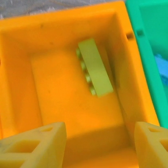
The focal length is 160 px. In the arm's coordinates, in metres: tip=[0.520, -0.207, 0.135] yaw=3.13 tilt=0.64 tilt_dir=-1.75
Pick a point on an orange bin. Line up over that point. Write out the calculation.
Orange bin: pixel (59, 26)
Where the gripper would land: (89, 115)
Error right in the image ≈ -0.031 m
Error up in the image ≈ 0.083 m
Image right, in the arm's axes = (cos(yaw), sin(yaw)) = (cos(3.13), sin(3.13)) = (-1.000, 0.012)
Image up, in the arm's axes = (-sin(yaw), cos(yaw)) = (-0.012, -1.000)
Move = error right × image right + error up × image up = -0.031 × (-1.000, 0.012) + 0.083 × (-0.012, -1.000) = (0.030, -0.083) m
Target = tip + move = (0.520, -0.207) + (0.030, -0.083) = (0.550, -0.290) m
Distance to move = √(0.030² + (-0.083)²) = 0.088 m
Lined up before the move (within 0.02 m)? 0.088 ≥ 0.02, so no
